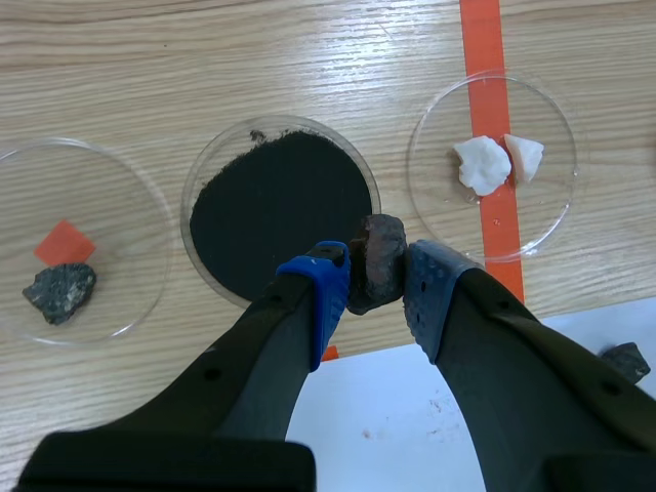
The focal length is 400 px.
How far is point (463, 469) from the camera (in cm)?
21.8
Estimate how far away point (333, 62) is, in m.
0.18
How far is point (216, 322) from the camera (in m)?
0.19
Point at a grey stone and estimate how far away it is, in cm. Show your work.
Position in the image: (63, 287)
Opposite edges: (44, 269), (79, 304)
Apparent size = √((79 - 44)² + (304 - 269)²) = 49 px
Physical size ≈ 1.9 cm
Depth = focal length × physical size / apparent size = 400 × 1.9 / 49 = 15.5 cm
